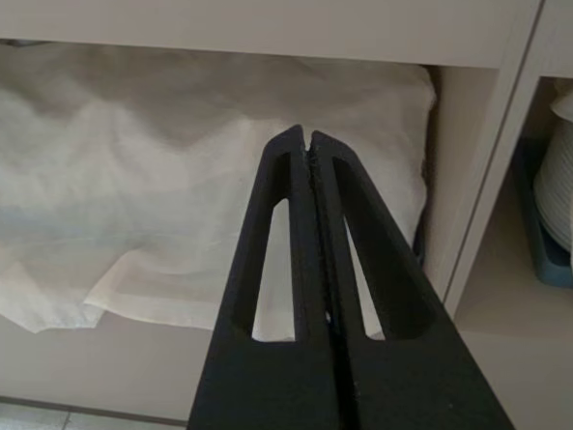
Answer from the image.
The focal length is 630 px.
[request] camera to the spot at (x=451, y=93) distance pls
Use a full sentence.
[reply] The photo places the spot at (x=451, y=93) at a depth of 71.3cm.
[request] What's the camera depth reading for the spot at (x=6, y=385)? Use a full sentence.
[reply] The z-distance from the camera to the spot at (x=6, y=385) is 107.0cm.
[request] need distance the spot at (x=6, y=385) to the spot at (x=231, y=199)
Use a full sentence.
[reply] Taking depth into account, the spot at (x=6, y=385) and the spot at (x=231, y=199) are 59.8cm apart.
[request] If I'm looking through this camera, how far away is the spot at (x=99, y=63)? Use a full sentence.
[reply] The estimated depth of the spot at (x=99, y=63) from the camera is 80.6cm.
